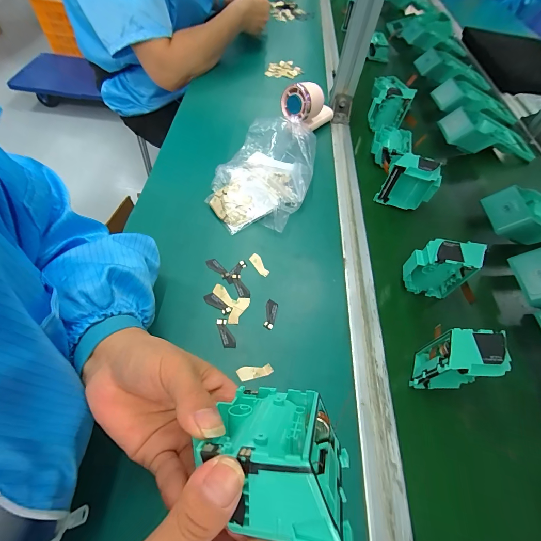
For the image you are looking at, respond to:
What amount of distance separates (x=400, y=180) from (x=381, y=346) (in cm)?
27.3

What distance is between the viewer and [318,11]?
91.3 cm

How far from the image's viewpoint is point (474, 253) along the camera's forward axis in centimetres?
33.6

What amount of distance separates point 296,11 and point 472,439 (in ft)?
3.717

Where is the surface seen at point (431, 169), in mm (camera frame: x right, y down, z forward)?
(234, -147, 426)

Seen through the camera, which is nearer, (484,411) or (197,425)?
(197,425)

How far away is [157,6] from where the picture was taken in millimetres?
562

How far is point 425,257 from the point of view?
13.43 inches

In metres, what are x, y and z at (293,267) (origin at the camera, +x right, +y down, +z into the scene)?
(0.031, -0.004, 0.388)

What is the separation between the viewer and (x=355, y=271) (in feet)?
1.283

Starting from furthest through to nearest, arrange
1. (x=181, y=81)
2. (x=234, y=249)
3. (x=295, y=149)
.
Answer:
(x=181, y=81) > (x=295, y=149) > (x=234, y=249)

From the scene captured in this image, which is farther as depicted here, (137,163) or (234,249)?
(137,163)

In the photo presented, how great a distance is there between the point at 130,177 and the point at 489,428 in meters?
1.962

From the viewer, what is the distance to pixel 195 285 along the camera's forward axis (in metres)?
0.356

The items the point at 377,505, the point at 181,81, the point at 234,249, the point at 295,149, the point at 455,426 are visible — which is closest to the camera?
the point at 377,505

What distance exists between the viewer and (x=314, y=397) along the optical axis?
0.190 m

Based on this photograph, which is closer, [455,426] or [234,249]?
[455,426]

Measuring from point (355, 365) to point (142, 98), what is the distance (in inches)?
33.19

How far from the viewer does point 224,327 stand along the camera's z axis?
1.090 feet

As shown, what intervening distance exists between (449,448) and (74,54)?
2396mm

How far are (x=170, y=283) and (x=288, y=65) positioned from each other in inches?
24.86

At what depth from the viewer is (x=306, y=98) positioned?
1.595 feet

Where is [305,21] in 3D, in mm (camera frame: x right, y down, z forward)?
(107, -751, 885)
